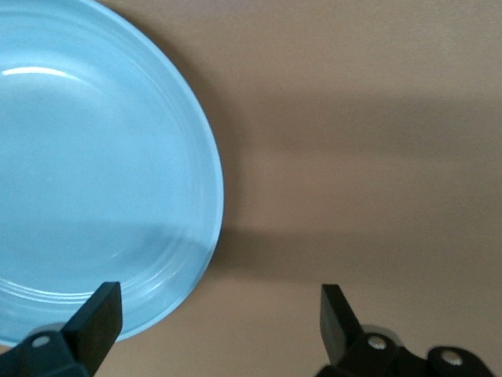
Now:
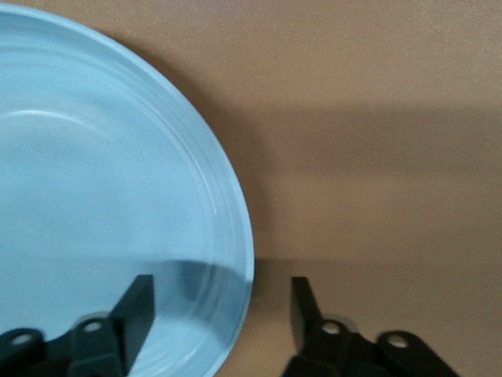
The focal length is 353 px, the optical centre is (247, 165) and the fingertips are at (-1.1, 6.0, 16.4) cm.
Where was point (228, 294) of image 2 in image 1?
[193, 255]
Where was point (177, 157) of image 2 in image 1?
[169, 127]
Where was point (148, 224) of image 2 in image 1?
[135, 189]
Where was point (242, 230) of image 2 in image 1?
[215, 202]
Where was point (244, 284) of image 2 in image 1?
[207, 250]
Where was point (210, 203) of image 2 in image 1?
[192, 175]
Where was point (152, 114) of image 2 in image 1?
[148, 82]
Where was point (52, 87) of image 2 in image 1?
[54, 49]
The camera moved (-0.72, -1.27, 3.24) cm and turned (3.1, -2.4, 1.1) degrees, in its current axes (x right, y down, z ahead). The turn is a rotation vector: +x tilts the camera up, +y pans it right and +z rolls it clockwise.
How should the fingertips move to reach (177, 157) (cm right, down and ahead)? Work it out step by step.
Match in image 1: (169, 127)
Lens distortion: small
Corrected for the turn = (169, 127) rotated by (-3.1, 2.4, -1.1) degrees = (184, 148)
Shift in y = 148 - 157 = -9 px, too small to triangulate
Depth ≈ 15.1 cm
Right of the camera = (x - centre x) × depth / focal length = (177 - 247) × 15.1 / 353 = -3.0 cm
Down from the camera = (y - centre y) × depth / focal length = (157 - 165) × 15.1 / 353 = -0.3 cm
Offset = (right, down, depth) - fingertips = (-3.0, -0.3, 15.1) - (-1.1, 6.0, 16.4) = (-1.9, -6.3, -1.3) cm
Is that point where the fingertips would close? no
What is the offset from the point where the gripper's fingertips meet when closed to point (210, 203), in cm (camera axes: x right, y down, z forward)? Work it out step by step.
Match in image 1: (192, 175)
Lens distortion: small
Corrected for the turn = (192, 175) rotated by (-3.1, 2.4, -1.1) degrees = (207, 195)
Shift in y = 195 - 203 = -8 px, too small to triangulate
Depth ≈ 15.4 cm
Right of the camera = (x - centre x) × depth / focal length = (210 - 247) × 15.4 / 353 = -1.6 cm
Down from the camera = (y - centre y) × depth / focal length = (203 - 165) × 15.4 / 353 = 1.7 cm
Offset = (right, down, depth) - fingertips = (-1.6, 1.7, 15.4) - (-1.1, 6.0, 16.4) = (-0.5, -4.3, -1.0) cm
Is that point where the fingertips would close? no
